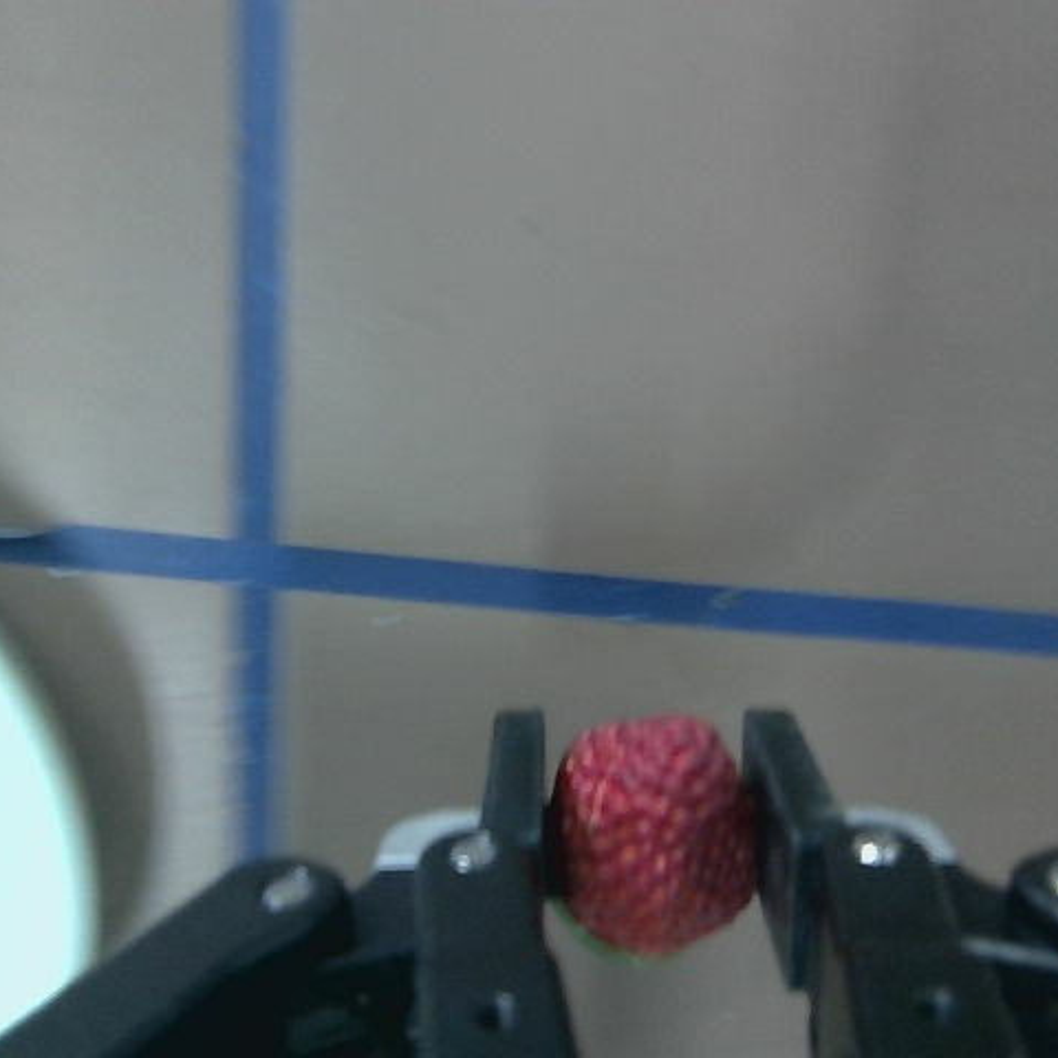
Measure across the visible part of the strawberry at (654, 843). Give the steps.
Real span ≈ 2.9 cm
Opposite edges: (637, 721), (670, 950)
Span in pixels = √((670 − 637)² + (950 − 721)²) = 231 px
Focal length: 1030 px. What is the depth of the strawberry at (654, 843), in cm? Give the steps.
Depth = focal length × real span ÷ span in pixels = 1030 × 2.9 ÷ 231 = 12.9 cm
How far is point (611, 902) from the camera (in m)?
0.129
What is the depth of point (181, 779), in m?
0.220
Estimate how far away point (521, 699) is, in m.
0.217
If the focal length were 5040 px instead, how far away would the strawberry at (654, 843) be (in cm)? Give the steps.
Depth = focal length × real span ÷ span in pixels = 5040 × 2.9 ÷ 231 = 63.3 cm
